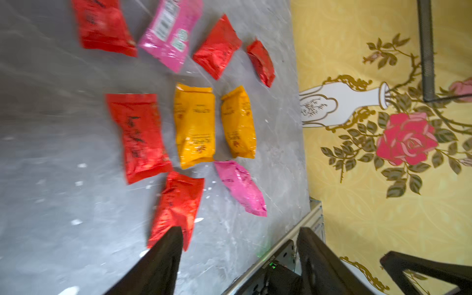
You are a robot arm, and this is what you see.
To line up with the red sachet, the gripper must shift left.
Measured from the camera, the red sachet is 22 cm away.
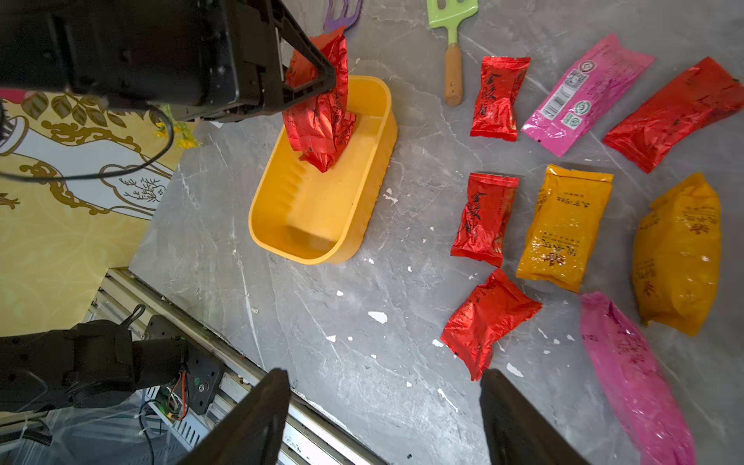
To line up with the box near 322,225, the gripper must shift left.
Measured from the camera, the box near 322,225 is 39 cm away.
